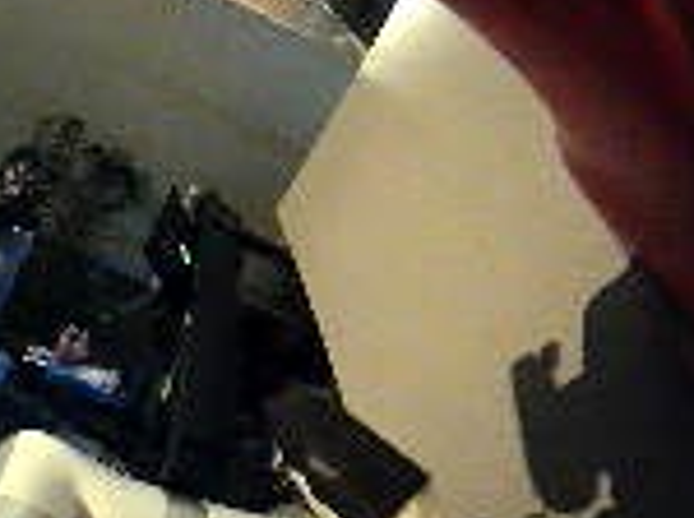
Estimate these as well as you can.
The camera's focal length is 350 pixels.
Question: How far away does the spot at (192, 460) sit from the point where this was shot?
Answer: The camera is 0.36 meters from the spot at (192, 460).

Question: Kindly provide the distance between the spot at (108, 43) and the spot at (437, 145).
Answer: approx 1.77 meters

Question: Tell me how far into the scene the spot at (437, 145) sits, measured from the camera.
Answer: Roughly 0.43 meters.

